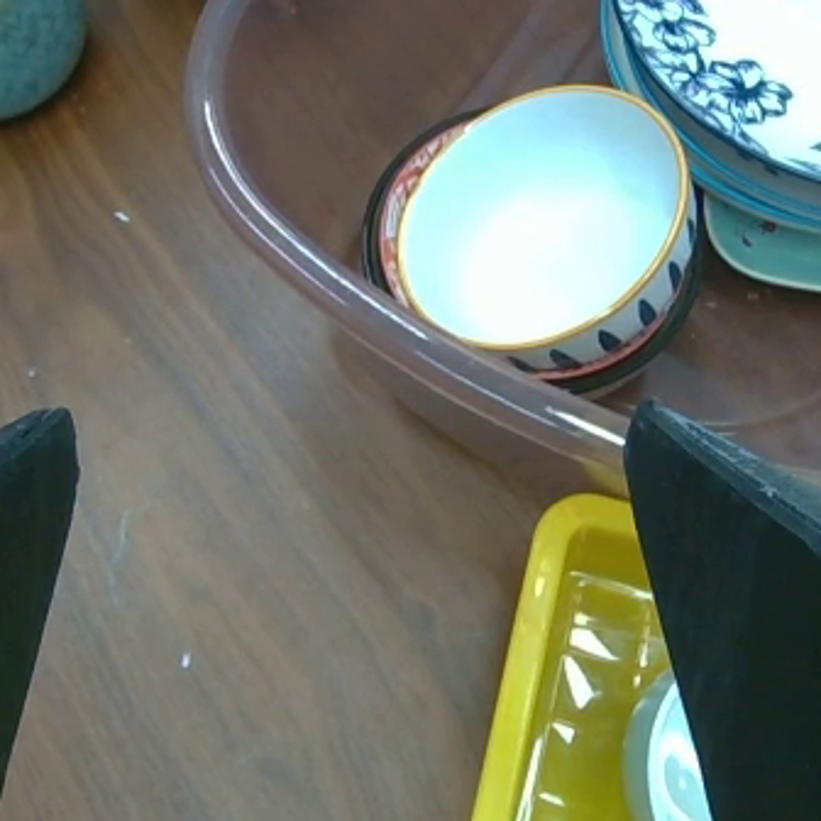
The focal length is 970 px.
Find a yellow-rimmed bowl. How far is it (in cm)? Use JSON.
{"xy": [546, 238], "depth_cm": 37.7}
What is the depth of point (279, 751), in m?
0.367
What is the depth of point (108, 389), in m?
0.437
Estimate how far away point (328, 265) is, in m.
0.271
